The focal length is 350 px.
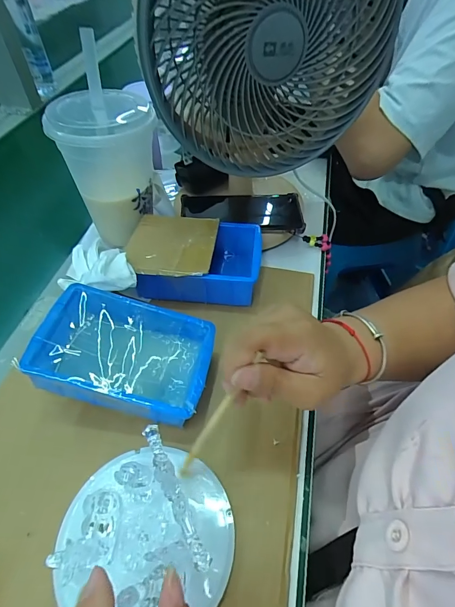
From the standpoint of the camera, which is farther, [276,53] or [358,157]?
[358,157]

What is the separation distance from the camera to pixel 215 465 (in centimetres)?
30.3

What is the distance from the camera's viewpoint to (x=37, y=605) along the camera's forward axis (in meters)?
0.244

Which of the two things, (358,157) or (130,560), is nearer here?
(130,560)

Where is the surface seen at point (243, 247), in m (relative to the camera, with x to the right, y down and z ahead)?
(0.021, -0.070, 0.445)

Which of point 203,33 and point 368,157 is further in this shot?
point 368,157

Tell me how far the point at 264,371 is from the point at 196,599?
160 millimetres

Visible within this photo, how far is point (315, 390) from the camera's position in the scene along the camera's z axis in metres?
0.224

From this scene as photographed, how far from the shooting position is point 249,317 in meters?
0.404

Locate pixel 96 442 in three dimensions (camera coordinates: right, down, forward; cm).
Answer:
(-11.9, 12.6, 31.9)

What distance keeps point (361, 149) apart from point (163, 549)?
1.616ft

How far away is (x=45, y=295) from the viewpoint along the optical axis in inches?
17.08

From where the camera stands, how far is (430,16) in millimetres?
473

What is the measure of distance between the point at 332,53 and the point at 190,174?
0.780 feet

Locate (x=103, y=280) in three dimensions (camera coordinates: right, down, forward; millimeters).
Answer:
(-122, -23, 348)

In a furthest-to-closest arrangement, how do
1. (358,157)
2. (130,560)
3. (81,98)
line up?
(358,157)
(81,98)
(130,560)

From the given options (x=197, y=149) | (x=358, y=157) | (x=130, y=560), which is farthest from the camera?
(x=358, y=157)

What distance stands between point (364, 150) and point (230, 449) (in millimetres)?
413

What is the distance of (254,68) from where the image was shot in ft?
0.994

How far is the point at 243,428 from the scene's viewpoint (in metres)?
0.322

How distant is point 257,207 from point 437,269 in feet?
1.738

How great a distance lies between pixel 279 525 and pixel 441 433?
0.508 ft

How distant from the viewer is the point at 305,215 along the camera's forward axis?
0.562 meters
